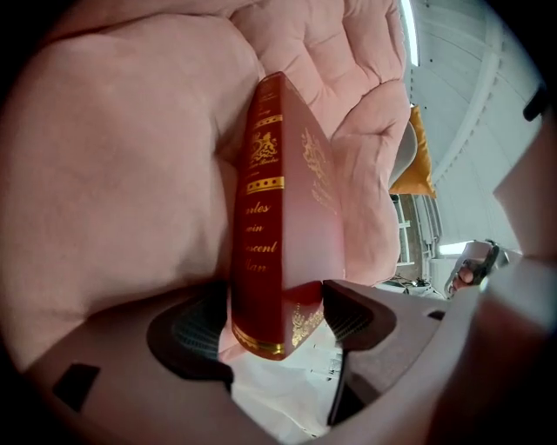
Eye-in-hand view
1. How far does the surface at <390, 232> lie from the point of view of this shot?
The surface at <390, 232> sits about 0.25 metres away.
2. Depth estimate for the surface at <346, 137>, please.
Depth: 0.31 metres.
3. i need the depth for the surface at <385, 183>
Maybe 0.27 metres.
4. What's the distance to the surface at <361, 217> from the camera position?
Close to 0.26 metres.
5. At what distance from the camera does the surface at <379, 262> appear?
It's about 0.25 metres away.
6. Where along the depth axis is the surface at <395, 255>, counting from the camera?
Looks like 0.25 metres.
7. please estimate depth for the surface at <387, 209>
I'd say 0.25 metres.
